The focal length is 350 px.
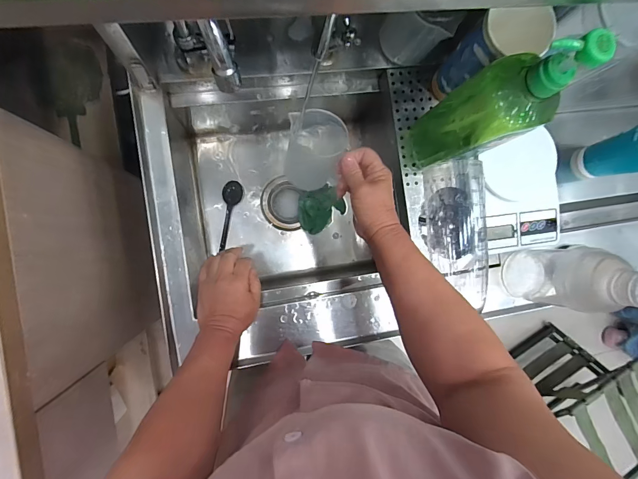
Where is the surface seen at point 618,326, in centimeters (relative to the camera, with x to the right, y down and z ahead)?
(124.3, 36.2, 143.6)

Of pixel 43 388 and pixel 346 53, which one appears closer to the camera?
pixel 43 388

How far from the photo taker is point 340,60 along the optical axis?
557 mm

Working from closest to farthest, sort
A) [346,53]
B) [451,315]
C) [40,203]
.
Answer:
[451,315] < [40,203] < [346,53]

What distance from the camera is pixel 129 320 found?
644 millimetres

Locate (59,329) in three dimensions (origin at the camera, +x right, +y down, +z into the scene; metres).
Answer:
(-0.340, 0.118, 0.454)

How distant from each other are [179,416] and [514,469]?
292 mm

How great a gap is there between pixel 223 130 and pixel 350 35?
330mm

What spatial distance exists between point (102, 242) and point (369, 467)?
57.1 cm

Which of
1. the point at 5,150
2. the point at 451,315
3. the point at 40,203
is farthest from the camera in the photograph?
the point at 40,203

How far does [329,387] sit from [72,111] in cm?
86.8

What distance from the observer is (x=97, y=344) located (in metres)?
0.535

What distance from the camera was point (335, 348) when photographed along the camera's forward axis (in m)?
0.517

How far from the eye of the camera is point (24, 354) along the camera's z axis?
38.9 cm

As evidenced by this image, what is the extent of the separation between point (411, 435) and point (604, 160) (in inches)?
24.05

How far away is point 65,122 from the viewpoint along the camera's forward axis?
0.779 m

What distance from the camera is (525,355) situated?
1317 millimetres

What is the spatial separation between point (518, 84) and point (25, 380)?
24.45 inches

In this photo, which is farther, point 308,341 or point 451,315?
point 308,341

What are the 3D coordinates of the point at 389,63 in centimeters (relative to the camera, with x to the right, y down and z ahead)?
(11.6, -28.7, 56.5)

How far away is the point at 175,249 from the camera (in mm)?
497

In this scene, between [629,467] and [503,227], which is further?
[629,467]

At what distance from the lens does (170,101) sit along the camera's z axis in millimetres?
544
